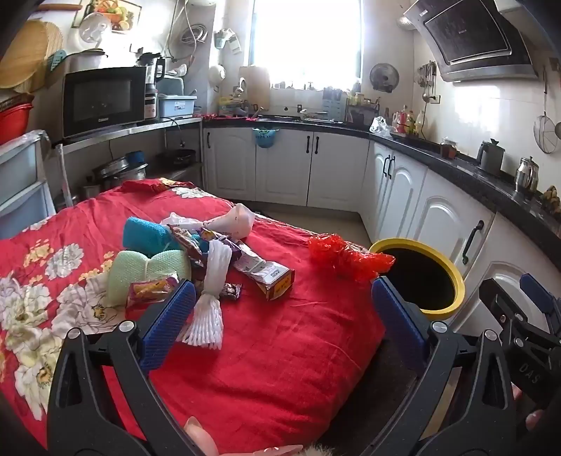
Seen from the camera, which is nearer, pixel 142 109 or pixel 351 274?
pixel 351 274

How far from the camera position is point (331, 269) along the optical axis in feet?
1.118

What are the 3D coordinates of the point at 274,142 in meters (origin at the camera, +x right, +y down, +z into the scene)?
(-0.046, -0.580, 1.479)

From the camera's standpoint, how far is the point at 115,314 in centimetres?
21.0

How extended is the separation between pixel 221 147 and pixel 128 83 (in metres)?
0.994

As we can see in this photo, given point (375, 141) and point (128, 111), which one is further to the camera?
point (375, 141)

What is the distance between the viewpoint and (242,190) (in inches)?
68.15

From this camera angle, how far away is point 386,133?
1.343m

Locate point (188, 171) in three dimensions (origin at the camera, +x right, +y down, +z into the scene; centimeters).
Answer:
(-66.0, -37.3, 143.0)

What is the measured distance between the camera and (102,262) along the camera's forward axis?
28.5 centimetres

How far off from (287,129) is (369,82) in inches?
42.08

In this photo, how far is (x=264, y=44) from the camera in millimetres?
1638

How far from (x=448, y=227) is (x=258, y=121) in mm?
1371

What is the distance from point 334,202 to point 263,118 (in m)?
0.944

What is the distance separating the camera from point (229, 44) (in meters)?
1.570

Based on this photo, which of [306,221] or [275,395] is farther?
[306,221]

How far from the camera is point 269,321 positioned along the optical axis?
0.245 meters

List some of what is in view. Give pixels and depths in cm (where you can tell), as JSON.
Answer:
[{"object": "pink bag", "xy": [235, 221], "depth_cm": 37.7}, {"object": "red flowered cloth", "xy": [281, 333], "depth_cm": 22.9}, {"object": "blue sponge", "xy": [147, 237], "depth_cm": 30.6}, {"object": "crumpled red plastic bag", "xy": [347, 258], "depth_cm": 31.2}, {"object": "white foam net", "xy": [214, 281]}, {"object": "flattened carton", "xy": [270, 277], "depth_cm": 27.3}]
